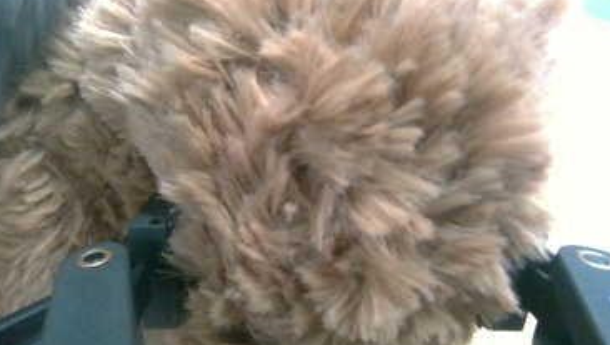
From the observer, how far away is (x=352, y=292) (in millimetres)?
67

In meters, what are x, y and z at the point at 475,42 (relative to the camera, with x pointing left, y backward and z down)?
(-0.031, -0.066, -0.024)

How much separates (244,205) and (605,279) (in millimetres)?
67

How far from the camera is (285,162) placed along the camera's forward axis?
0.223ft

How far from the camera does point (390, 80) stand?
67 millimetres

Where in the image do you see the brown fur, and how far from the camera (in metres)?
(335,172), 0.067 metres

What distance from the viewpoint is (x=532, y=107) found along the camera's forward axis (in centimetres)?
6.6

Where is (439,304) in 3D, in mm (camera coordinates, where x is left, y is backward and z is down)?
(-25, -69, 25)

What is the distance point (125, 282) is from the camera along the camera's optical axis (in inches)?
2.60

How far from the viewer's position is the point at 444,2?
0.067 metres

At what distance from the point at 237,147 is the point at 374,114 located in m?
0.026

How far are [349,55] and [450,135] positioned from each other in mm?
24

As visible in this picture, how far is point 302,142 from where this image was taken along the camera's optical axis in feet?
0.222

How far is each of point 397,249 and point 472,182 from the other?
1.8cm

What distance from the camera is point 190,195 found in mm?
69
